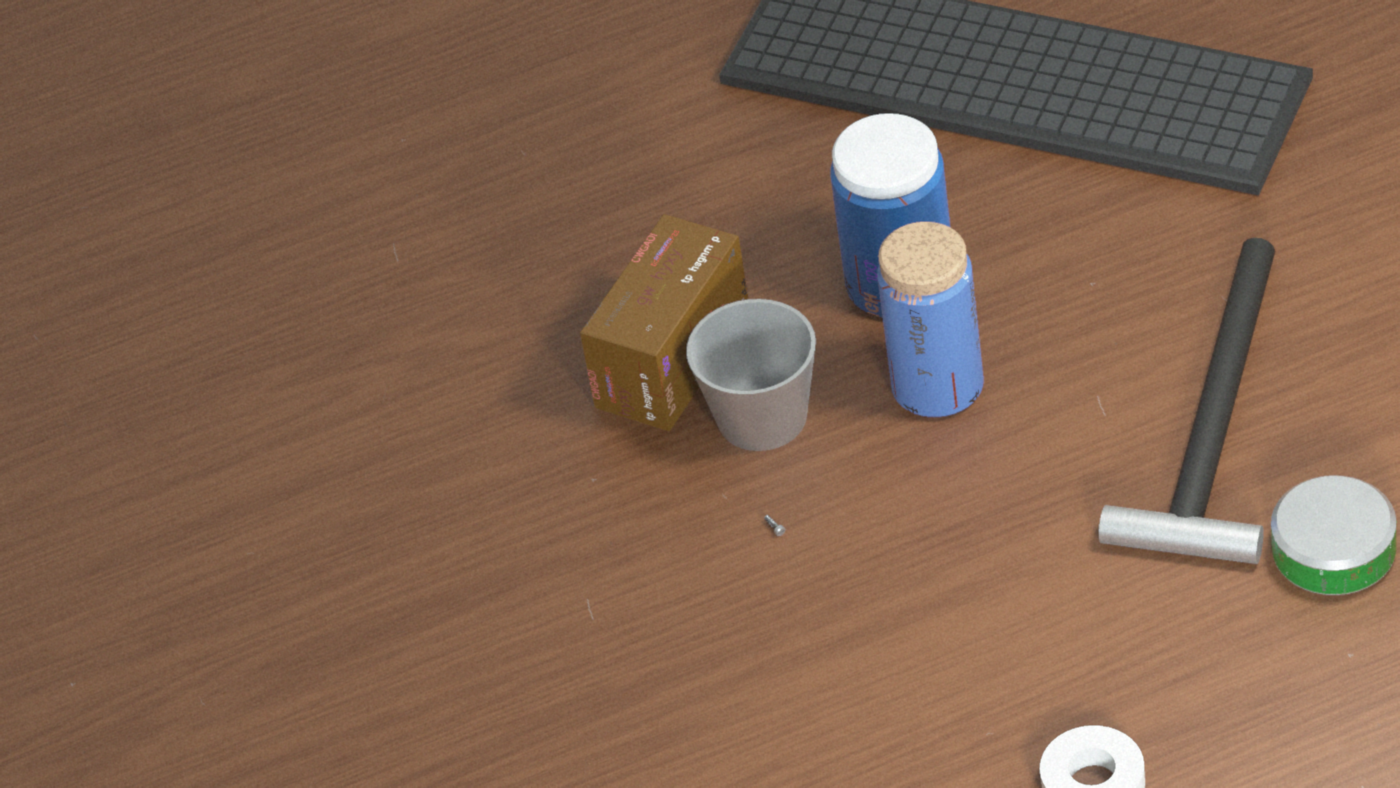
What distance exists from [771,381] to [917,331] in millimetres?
150

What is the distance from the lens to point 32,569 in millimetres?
3381

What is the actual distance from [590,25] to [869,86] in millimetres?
247

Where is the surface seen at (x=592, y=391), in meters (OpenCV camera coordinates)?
(-0.078, -0.002, 3.409)

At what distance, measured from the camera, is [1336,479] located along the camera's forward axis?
10.659ft

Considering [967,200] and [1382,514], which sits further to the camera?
[967,200]

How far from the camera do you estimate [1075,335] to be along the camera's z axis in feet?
11.208

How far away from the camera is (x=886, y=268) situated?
328.6 cm

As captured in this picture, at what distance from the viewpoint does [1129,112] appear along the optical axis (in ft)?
11.615

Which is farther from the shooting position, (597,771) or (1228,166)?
(1228,166)

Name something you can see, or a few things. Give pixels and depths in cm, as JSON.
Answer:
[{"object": "hammer", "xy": [1206, 439], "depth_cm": 330.0}]

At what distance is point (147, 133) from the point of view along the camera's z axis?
12.058 ft

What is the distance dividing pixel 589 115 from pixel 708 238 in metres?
0.259

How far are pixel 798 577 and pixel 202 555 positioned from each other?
432mm

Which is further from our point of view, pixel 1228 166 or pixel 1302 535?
pixel 1228 166

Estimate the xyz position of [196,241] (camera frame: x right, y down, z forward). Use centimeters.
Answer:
(-38.3, -11.6, 358.8)

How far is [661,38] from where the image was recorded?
368.0 centimetres

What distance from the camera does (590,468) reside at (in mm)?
3384
